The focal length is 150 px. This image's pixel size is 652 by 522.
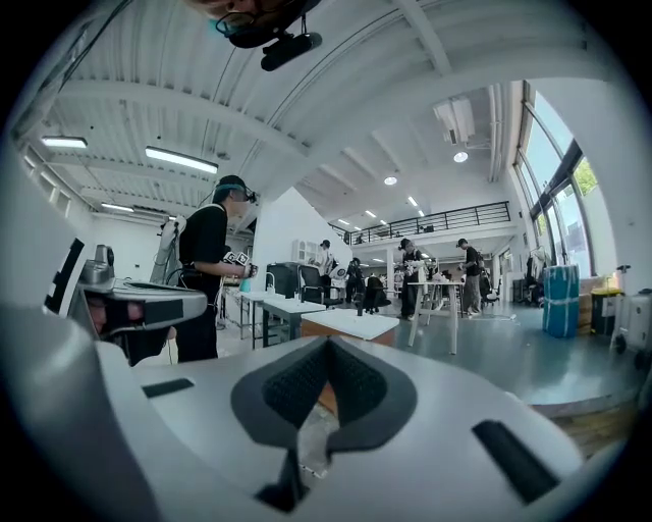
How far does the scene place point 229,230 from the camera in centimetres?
514.6

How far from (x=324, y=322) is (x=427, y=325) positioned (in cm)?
232.6

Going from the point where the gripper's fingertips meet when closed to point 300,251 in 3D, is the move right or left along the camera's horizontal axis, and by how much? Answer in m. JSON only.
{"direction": "left", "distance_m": 0.867}

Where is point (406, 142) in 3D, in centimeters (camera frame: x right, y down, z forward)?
(272.1, -419.7, 429.9)

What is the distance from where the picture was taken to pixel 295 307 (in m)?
1.514

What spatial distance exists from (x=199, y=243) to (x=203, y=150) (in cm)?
240.1

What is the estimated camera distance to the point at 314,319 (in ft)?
3.507

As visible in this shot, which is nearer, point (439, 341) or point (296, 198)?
point (439, 341)

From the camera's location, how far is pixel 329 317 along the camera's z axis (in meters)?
1.135

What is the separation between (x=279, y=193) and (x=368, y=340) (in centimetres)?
294.7

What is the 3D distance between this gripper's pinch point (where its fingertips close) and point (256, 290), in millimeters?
3203

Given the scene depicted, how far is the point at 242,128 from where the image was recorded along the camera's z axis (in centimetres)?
136.5

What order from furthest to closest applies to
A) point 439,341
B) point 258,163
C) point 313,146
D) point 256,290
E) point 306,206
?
point 306,206
point 256,290
point 258,163
point 313,146
point 439,341

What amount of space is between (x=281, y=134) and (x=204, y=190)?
8.076 ft

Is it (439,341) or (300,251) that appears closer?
(439,341)

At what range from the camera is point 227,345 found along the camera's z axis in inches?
75.91

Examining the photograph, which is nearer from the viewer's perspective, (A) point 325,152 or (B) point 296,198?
(A) point 325,152

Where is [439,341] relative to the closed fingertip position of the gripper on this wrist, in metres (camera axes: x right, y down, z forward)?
(1.436, 0.990, 1.516)

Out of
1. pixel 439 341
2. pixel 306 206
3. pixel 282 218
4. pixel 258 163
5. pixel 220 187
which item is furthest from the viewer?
pixel 306 206

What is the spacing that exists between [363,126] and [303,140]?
0.918m

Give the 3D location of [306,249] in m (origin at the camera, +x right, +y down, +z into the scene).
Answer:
(-0.722, -0.358, 4.641)

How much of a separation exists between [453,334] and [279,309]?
1.815 m

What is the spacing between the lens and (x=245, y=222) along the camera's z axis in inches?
171.30

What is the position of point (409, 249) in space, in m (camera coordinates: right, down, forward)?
(1.722, -0.256, 3.130)

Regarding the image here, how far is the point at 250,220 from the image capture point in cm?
420.3

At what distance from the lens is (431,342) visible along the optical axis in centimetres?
162.3

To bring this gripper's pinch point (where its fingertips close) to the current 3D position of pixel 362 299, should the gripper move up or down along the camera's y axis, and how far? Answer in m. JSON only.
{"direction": "down", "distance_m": 0.246}
